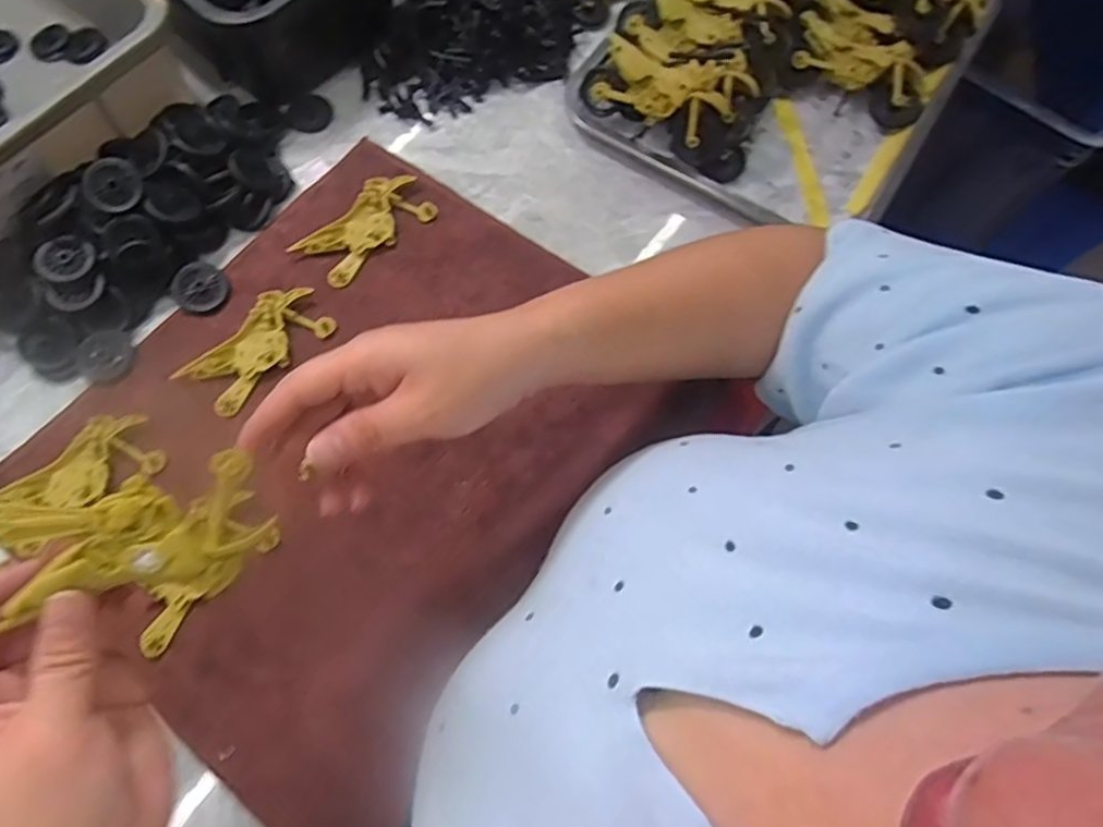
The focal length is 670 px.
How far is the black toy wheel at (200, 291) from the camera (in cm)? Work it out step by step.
Edge pixels: (170, 288), (231, 288)
Actual size ≈ 4.5 cm
Size in the image = 231 - 170 = 61 px
Depth = focal length * actual size / size in the image = 670 * 4.5 / 61 = 49.4 cm
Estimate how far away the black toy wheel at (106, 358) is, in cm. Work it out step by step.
Edge pixels: (77, 356), (136, 356)
Actual size ≈ 4.2 cm
Size in the image = 136 - 77 = 59 px
Depth = focal length * actual size / size in the image = 670 * 4.2 / 59 = 47.7 cm
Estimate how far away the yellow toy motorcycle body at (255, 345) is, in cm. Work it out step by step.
Edge pixels: (198, 380), (311, 288)
Actual size ≈ 10.3 cm
Size in the image = sqrt((311 - 198)^2 + (380 - 288)^2) = 146 px
Depth = focal length * actual size / size in the image = 670 * 10.3 / 146 = 47.3 cm
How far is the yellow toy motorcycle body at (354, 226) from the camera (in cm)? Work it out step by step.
Edge pixels: (307, 257), (414, 175)
Actual size ≈ 10.2 cm
Size in the image = sqrt((414 - 307)^2 + (257 - 175)^2) = 135 px
Depth = focal length * actual size / size in the image = 670 * 10.2 / 135 = 50.6 cm
